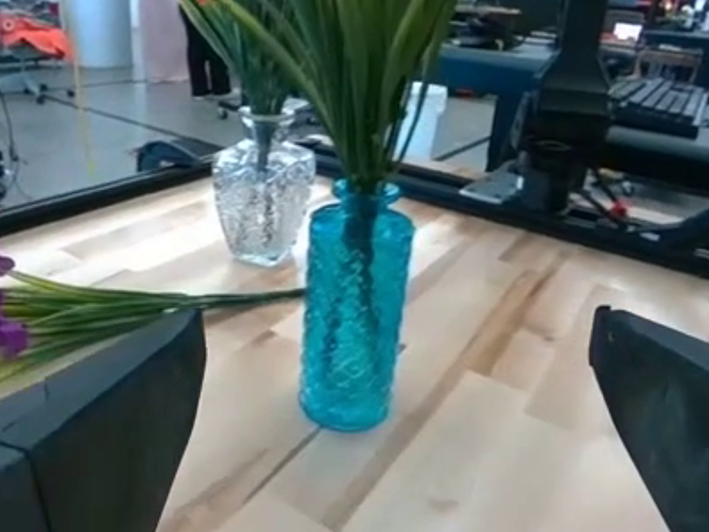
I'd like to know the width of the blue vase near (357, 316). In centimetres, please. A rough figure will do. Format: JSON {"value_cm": 5}
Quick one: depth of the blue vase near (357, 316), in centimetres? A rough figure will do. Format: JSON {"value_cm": 30}
